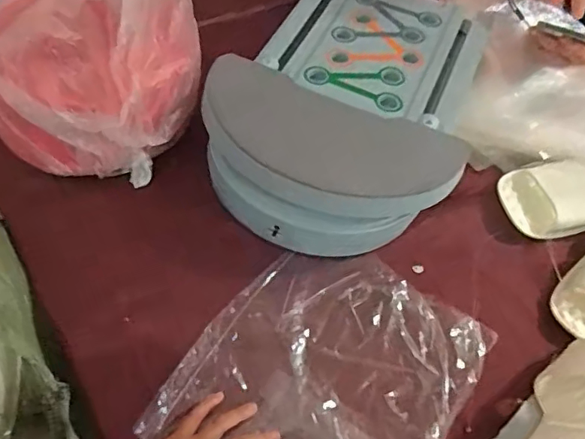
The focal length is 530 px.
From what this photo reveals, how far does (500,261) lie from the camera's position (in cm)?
69.1

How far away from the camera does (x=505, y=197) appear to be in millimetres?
717

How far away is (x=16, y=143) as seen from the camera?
636 mm

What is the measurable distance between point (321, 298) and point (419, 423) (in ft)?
0.543

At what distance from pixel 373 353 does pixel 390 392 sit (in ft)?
0.142

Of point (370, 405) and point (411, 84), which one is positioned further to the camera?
point (411, 84)

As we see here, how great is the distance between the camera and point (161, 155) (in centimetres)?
68.9

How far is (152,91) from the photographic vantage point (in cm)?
59.8

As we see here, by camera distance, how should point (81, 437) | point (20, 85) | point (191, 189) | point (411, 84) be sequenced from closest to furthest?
1. point (81, 437)
2. point (20, 85)
3. point (191, 189)
4. point (411, 84)

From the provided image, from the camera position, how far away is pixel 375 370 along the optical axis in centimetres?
58.2

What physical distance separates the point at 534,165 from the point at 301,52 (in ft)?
1.166

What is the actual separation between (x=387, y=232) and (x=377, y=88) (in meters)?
0.225

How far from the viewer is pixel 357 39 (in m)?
0.793

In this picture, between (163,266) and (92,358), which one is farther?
(163,266)

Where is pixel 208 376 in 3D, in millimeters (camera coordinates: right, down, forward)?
(-88, 163, 552)

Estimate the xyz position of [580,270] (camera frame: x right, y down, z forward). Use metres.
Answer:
(0.341, 0.061, 0.658)

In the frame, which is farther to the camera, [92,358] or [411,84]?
[411,84]

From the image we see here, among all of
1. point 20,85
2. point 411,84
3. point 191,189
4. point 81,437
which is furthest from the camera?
point 411,84

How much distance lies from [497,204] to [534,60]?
0.322 metres

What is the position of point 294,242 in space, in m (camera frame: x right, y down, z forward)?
(0.001, 0.027, 0.635)

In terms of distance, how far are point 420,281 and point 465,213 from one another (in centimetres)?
12.2

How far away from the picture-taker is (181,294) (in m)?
0.604

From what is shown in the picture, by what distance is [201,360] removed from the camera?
0.557 m
